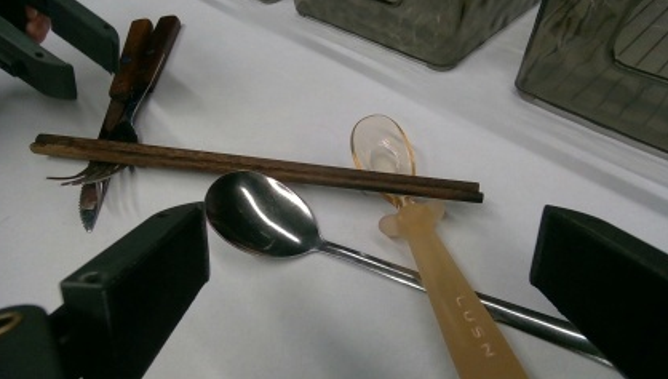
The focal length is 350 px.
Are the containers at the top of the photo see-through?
Yes, they are made of a smoky see-through material.
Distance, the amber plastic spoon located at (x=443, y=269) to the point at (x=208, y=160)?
12.0 cm
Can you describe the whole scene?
A pair of brown chopsticks, a metal spoon, a pale amber plastic spoon, and a knife and fork with wooden handles lie across one another on a white surface. Smoky see-through plastic containers stand along the top of the view. Dark gripper fingers reach in from the lower corners.
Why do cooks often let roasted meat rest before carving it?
Resting helps the meat hold on to its juices when it is cut.
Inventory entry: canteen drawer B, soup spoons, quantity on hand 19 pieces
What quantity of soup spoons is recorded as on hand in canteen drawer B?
19 pieces
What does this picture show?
It shows an assortment of eating utensils lying on a white surface, with dark gripper fingers at the edges of the view.
